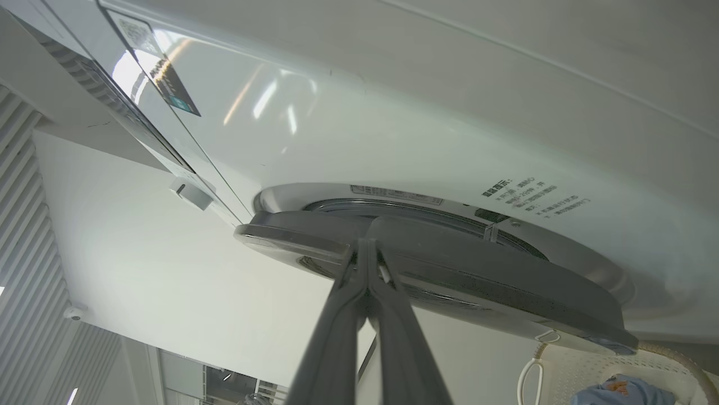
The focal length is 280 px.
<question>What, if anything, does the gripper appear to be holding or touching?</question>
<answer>Apparently the edge of the round door</answer>
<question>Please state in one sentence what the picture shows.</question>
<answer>The picture shows a tilted view of a gripper at the partly open round door of a white front-loading washing machine, with a basket containing blue fabric nearby.</answer>
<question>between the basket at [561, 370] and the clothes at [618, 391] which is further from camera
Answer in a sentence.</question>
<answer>Comparing the clothes at [618, 391] and the basket at [561, 370], the more distant object is the basket.</answer>
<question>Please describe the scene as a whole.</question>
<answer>A white front-loading machine with a grey-rimmed round door fills much of the tilted view, and the gripper's jaws extend towards that door. A light-coloured basket holding blue fabric is visible in the lower right corner. White walls and a slatted ceiling appear in the background on the left.</answer>
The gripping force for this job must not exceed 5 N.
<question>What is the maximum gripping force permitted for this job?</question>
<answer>The maximum permitted gripping force is 5 N.</answer>
